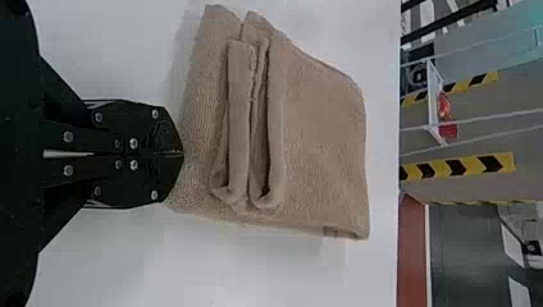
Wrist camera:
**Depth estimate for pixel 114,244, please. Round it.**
Approximately 0.17m.

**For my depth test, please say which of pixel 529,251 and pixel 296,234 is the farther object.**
Pixel 529,251.

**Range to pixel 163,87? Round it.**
Approximately 0.22m.

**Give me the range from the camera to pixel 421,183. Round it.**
Approximately 2.13m.

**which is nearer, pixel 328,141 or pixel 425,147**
Pixel 328,141.

